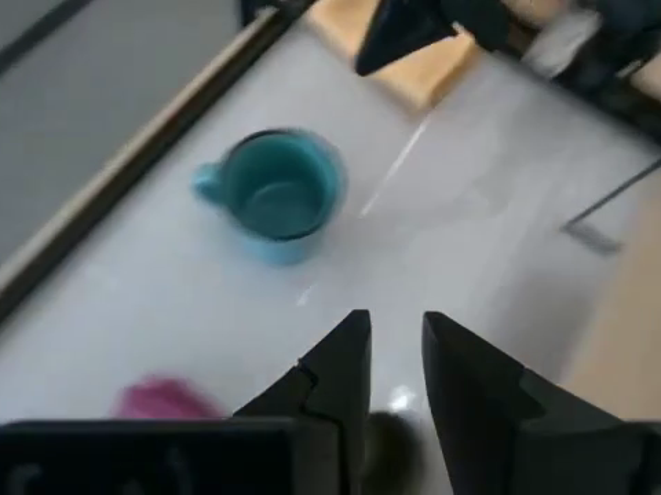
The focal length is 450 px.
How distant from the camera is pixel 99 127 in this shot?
149.2cm

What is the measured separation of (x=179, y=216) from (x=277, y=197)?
0.109 m

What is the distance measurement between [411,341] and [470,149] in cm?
26.2

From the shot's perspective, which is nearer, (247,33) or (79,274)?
(79,274)

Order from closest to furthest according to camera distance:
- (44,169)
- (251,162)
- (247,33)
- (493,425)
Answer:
(493,425)
(251,162)
(247,33)
(44,169)

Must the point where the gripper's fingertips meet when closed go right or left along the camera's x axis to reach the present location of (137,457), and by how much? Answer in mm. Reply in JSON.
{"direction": "left", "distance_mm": 32}

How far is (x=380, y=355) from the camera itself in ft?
1.537

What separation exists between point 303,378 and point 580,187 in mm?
597

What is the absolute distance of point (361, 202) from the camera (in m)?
0.526

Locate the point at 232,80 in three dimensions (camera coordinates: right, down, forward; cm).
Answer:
(-12.2, -20.8, 56.3)

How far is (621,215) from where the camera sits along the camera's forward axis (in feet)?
1.803

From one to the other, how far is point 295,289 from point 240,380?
4.25 inches

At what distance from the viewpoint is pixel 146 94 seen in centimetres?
154.7

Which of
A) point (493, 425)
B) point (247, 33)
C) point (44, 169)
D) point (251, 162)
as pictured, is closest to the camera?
point (493, 425)

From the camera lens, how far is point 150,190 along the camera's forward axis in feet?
1.676

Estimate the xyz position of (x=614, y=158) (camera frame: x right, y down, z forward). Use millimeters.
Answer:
(385, -120, 578)

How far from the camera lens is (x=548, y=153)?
572mm

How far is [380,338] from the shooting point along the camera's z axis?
0.475 m

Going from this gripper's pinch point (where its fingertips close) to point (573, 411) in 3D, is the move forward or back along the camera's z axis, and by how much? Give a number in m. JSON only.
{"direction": "back", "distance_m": 0.050}

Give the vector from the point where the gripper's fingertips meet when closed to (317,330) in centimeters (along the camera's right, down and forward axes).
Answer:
(-3.0, 6.8, 36.4)

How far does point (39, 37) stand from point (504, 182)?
172.4 cm

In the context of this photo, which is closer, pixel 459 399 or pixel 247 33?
pixel 459 399

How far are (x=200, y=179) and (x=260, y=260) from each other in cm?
10.5

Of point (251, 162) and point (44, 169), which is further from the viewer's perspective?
point (44, 169)

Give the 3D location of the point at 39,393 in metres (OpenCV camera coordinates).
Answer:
(-0.275, 0.139, 0.433)

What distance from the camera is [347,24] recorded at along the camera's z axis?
1.877ft

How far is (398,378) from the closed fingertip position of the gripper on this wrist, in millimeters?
377
